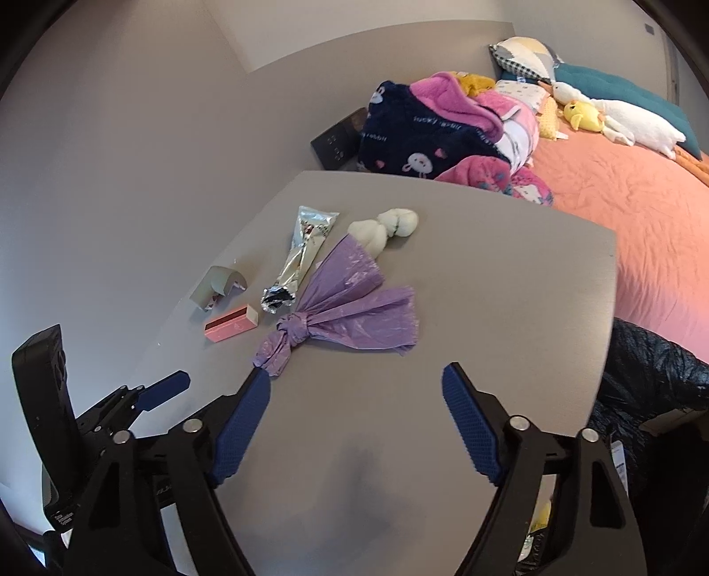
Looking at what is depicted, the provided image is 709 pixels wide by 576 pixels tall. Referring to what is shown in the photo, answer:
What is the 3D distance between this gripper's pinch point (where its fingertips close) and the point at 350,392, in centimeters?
7.8

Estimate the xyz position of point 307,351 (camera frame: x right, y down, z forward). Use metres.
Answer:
(-0.043, 0.047, 0.234)

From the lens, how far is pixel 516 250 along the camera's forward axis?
21.3 cm

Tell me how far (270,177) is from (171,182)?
0.569 feet

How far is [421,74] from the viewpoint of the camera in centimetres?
57.5

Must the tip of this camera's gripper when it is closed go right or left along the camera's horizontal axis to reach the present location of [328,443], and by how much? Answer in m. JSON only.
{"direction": "left", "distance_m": 0.022}

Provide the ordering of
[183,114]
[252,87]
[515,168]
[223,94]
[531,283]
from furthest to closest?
[515,168] → [252,87] → [223,94] → [183,114] → [531,283]

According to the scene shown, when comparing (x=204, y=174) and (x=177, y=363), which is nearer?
(x=177, y=363)

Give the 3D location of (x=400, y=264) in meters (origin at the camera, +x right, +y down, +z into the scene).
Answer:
(0.042, -0.031, 0.250)

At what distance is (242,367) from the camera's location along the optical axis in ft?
0.820

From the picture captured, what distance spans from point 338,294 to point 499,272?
0.142 metres

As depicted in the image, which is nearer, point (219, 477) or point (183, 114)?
point (219, 477)

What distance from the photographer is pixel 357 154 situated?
1.709ft

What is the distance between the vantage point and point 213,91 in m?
0.275

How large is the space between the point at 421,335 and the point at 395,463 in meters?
0.099

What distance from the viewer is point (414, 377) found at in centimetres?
18.8

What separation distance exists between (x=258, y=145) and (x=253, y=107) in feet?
0.225

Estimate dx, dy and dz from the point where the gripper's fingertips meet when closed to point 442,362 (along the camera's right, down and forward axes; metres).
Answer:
(0.062, 0.010, 0.058)

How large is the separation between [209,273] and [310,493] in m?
0.277

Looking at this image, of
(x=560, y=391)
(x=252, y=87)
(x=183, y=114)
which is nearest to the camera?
(x=560, y=391)

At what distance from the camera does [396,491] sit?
146 mm

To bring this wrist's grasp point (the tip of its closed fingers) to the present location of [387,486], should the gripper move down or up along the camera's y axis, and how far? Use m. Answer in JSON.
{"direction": "down", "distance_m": 0.090}

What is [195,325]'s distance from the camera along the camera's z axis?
0.318 metres

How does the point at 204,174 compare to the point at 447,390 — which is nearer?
the point at 447,390

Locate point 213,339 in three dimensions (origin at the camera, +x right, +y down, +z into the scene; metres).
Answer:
(-0.163, 0.047, 0.278)

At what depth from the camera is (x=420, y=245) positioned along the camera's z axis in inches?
10.04

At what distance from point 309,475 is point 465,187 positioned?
12.90 inches
